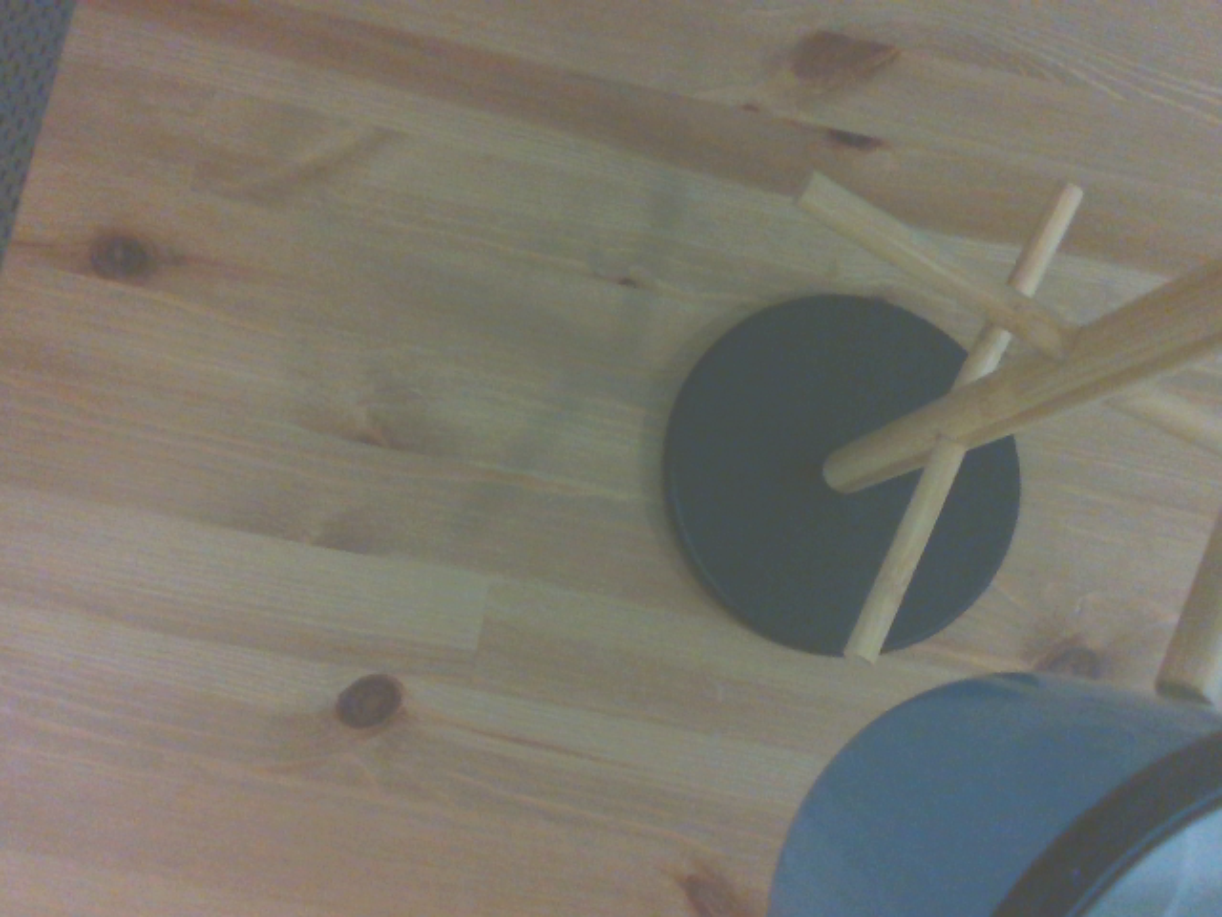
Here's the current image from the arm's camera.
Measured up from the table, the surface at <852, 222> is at 235 mm.
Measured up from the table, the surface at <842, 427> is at 15 mm.
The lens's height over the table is 495 mm.
